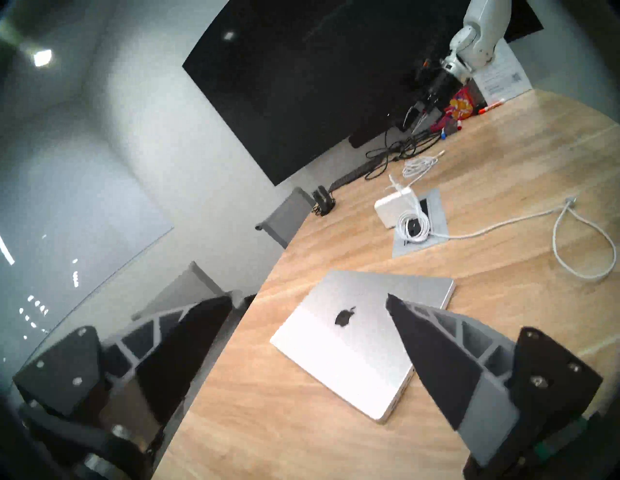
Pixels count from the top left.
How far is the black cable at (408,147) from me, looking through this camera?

1.064 meters

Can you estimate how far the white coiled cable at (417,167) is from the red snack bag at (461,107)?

0.445 meters

